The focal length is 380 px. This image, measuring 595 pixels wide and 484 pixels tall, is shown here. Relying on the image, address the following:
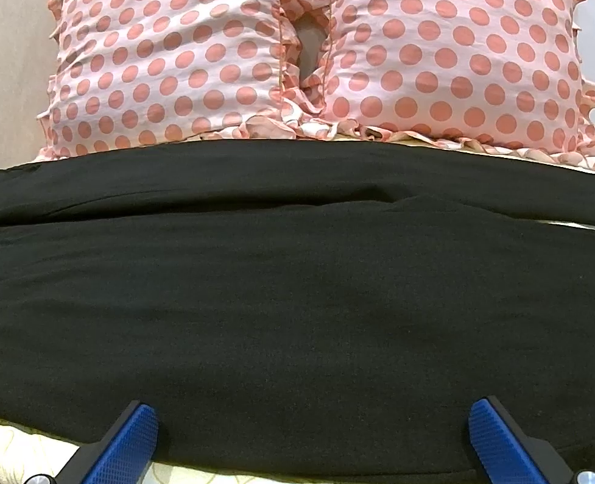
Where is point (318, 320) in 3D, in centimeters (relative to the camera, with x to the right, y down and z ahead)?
(0.8, 3.1, 14.7)

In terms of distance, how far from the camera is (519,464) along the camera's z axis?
2.60 inches

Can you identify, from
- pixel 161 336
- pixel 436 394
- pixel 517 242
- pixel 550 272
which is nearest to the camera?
pixel 436 394

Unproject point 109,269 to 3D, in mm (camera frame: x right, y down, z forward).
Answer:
(-105, 13, 191)

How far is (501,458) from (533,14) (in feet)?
1.798

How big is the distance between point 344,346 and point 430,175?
193 mm

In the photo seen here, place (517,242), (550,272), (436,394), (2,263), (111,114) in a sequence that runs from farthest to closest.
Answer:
(111,114), (2,263), (517,242), (550,272), (436,394)

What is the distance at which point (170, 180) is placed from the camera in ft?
0.996

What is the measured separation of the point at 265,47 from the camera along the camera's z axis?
48.4 centimetres

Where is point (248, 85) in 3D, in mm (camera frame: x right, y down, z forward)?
(-67, -217, 484)

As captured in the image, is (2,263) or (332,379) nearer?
(332,379)

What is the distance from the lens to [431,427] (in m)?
0.100

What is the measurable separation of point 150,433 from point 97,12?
64.3 centimetres

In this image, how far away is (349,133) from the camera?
45.9 centimetres

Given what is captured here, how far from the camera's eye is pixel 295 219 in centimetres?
22.6

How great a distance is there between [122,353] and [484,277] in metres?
0.165

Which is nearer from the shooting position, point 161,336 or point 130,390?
point 130,390

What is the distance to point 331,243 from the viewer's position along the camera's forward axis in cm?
19.6

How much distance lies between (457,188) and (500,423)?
20.9 cm

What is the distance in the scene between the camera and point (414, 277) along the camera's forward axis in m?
0.165

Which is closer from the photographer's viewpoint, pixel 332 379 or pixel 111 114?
pixel 332 379

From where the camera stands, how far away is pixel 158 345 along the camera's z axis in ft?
0.447

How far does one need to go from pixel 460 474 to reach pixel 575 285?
13.0 centimetres
